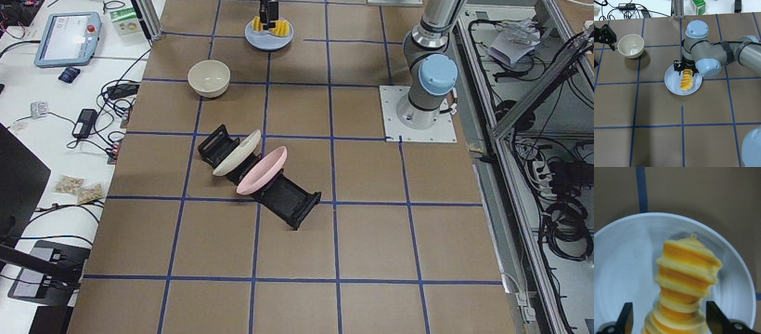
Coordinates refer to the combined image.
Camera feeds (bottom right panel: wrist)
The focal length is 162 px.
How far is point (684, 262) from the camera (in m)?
0.144
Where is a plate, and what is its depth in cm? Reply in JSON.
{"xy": [614, 271], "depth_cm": 19.6}
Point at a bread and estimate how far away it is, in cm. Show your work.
Position in the image: (687, 271)
Endpoints: (656, 283), (709, 294)
Span in the image = √((709 − 656)² + (294 − 283)²) = 54 px
Actual span ≈ 5.0 cm
Distance = focal length × actual span ÷ span in the image = 162 × 5.0 ÷ 54 = 15.0 cm
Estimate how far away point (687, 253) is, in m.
0.143
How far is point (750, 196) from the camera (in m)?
0.166
